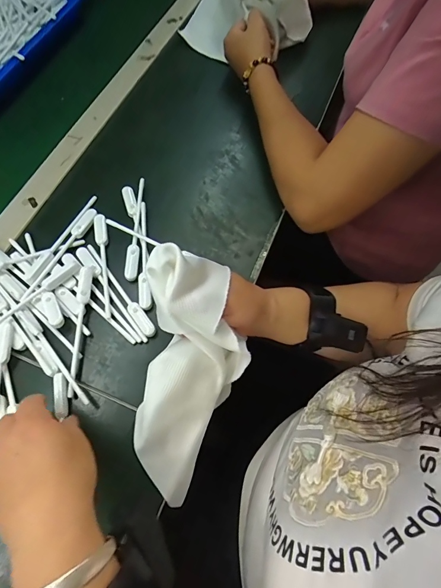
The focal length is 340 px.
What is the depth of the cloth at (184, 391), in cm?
32.9
